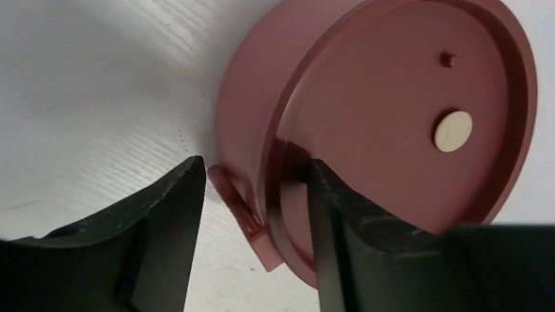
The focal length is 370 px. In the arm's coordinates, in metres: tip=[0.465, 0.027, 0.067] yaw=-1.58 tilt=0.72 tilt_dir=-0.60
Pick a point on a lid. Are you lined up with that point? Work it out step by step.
Lid: at (413, 97)
Going straight down, the gripper lands at: (254, 166)
Gap right in the picture ≈ 0.065 m
Gap up in the picture ≈ 0.026 m
Picture right, in the arm's axes = (cos(yaw), sin(yaw)) = (cos(-1.58), sin(-1.58)) = (-0.009, -1.000)
Picture up, in the arm's axes = (-sin(yaw), cos(yaw)) = (1.000, -0.009)
Move = gap right * picture right + gap up * picture up = 0.065 * (-0.009, -1.000) + 0.026 * (1.000, -0.009) = (0.025, -0.065) m
Target = tip + move = (0.465, 0.027) + (0.025, -0.065) = (0.490, -0.038) m
Distance to move = sqrt(0.025^2 + (-0.065)^2) = 0.070 m
Lined up (within 0.02 m)? 0.070 >= 0.02, so no
